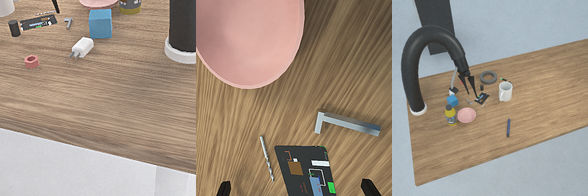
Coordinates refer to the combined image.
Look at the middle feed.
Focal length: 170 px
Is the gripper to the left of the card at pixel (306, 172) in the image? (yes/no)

yes

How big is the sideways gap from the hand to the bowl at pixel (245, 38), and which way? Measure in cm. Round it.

left by 4

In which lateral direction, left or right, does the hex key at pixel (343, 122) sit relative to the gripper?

right

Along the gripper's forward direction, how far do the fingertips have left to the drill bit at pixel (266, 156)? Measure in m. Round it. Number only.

0.07

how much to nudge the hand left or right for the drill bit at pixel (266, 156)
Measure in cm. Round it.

left by 2

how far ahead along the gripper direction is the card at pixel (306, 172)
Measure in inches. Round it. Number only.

2

